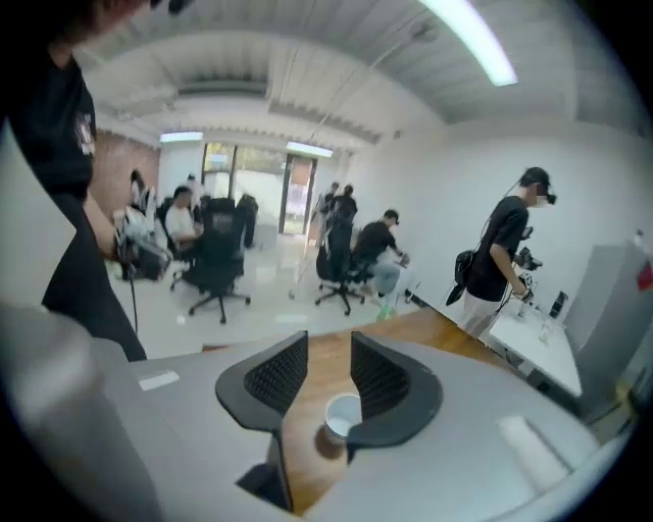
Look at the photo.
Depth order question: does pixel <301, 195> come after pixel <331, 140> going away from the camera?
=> yep
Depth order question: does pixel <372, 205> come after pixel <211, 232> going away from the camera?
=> yep
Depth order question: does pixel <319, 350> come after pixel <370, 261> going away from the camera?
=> nope
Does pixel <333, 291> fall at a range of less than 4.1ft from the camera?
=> nope
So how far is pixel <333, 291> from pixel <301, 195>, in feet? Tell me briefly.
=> Best guess: 12.4ft.
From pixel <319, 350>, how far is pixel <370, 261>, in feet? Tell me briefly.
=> Somewhere around 4.9ft.
